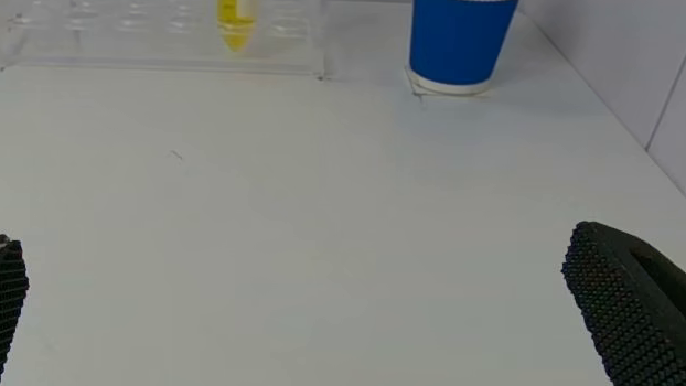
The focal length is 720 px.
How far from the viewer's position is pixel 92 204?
0.371 meters

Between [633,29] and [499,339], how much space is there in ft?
0.937

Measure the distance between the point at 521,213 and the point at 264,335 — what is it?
17.4cm

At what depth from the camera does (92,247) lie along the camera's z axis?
34.0 cm

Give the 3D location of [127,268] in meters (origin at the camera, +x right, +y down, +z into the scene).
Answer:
(-0.103, 0.036, 0.330)

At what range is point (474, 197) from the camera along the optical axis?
1.370 ft

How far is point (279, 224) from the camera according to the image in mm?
375

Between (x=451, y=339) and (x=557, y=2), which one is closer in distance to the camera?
(x=451, y=339)

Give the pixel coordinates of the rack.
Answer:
[147, 9]

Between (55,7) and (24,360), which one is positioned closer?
(24,360)

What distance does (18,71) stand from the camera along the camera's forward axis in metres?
0.497

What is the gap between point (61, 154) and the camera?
409mm

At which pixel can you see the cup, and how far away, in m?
(467, 18), 0.495 m

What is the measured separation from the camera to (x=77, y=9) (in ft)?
1.973

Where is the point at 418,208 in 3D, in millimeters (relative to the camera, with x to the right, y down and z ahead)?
(39, 10, 402)

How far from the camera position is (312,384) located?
0.283 metres

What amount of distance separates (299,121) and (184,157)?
0.087 metres

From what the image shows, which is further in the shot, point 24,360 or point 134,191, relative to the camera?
point 134,191

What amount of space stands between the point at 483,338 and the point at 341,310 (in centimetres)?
6.3
